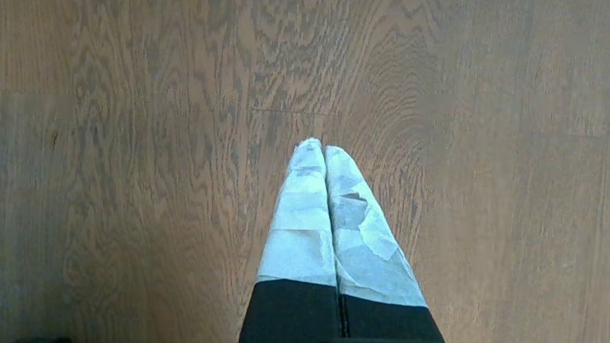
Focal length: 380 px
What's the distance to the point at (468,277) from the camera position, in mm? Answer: That's 614 mm.
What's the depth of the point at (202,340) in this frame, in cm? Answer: The depth is 58.6 cm.
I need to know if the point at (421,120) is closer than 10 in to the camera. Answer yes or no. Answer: No.
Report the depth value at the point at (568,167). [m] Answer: Looks like 0.613 m.
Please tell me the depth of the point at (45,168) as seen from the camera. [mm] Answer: It's about 550 mm away.
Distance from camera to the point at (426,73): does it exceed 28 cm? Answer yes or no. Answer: Yes.
